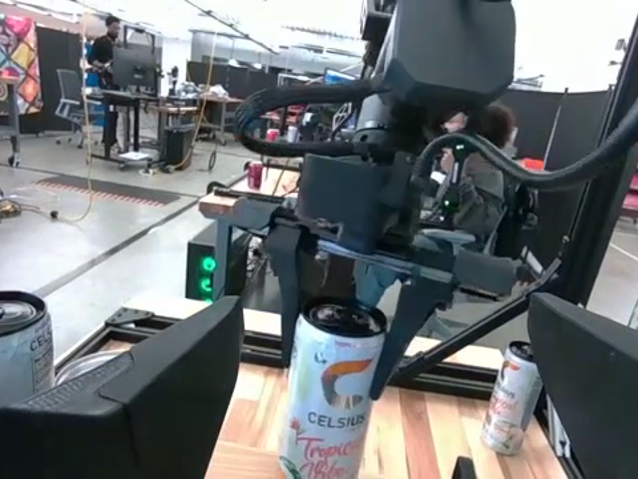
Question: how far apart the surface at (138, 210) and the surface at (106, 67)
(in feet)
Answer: 7.1

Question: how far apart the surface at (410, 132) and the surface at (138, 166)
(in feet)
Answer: 19.5

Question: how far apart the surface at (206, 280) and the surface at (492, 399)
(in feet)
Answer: 6.3

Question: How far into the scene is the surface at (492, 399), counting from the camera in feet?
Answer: 2.0

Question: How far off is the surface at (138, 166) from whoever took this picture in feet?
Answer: 18.6

